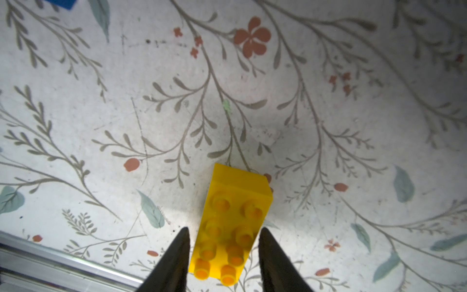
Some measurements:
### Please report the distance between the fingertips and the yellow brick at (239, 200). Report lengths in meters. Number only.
0.029

